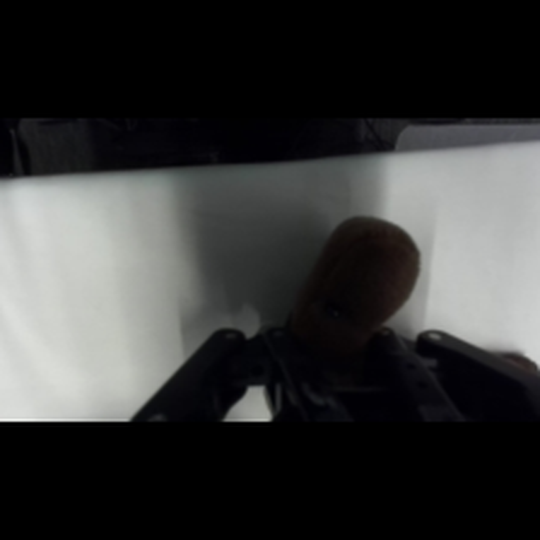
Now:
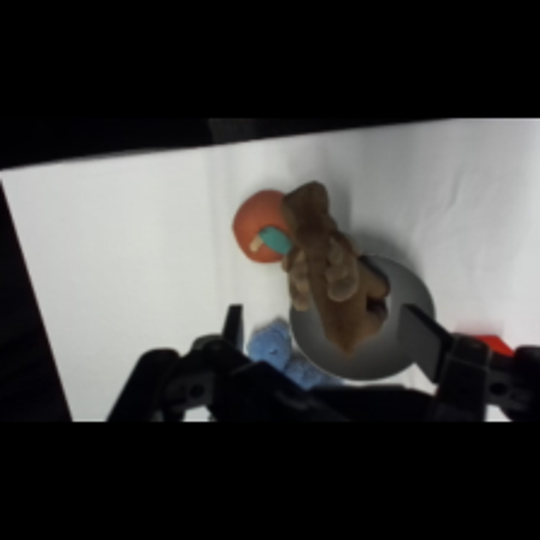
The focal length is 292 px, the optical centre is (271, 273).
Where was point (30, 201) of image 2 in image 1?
out of view
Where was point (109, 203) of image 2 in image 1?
out of view
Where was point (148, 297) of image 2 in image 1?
out of view
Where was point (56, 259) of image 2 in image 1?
out of view
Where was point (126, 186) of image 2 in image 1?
out of view
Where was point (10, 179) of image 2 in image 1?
out of view
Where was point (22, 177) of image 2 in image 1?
out of view
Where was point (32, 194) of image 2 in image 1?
out of view
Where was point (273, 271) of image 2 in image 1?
out of view
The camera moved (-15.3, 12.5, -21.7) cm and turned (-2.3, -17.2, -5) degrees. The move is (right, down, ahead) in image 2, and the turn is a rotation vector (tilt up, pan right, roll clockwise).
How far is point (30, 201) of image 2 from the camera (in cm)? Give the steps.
In image 1: out of view, so can't triangulate
Estimated depth ≈ 49.2 cm
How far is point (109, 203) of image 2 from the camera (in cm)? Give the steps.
In image 1: out of view, so can't triangulate
Estimated depth ≈ 46.2 cm
